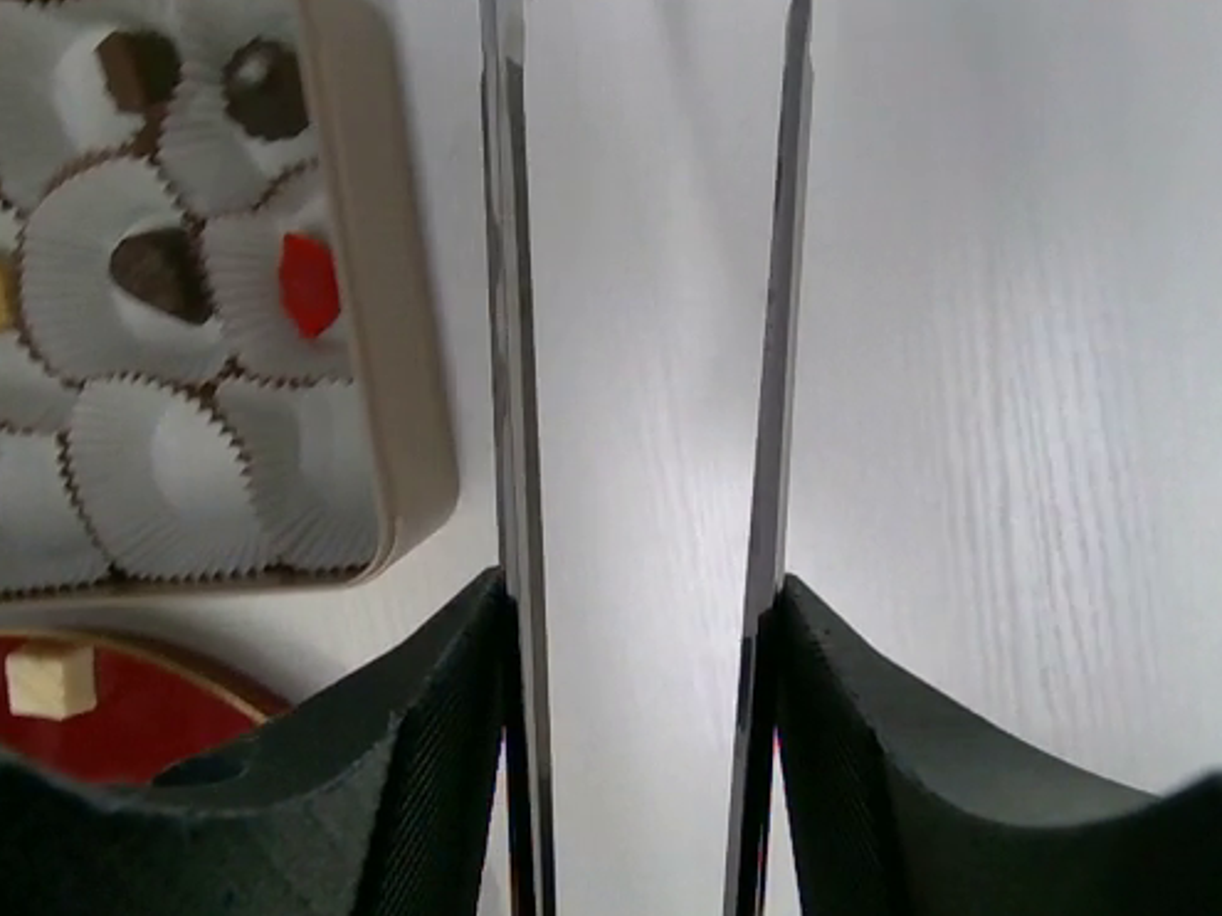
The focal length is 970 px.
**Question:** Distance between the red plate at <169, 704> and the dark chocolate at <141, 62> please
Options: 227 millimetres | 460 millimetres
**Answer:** 227 millimetres

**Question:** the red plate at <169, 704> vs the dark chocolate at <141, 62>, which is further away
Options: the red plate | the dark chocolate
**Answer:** the red plate

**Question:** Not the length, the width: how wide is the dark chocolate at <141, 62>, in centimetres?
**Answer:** 2.4 centimetres.

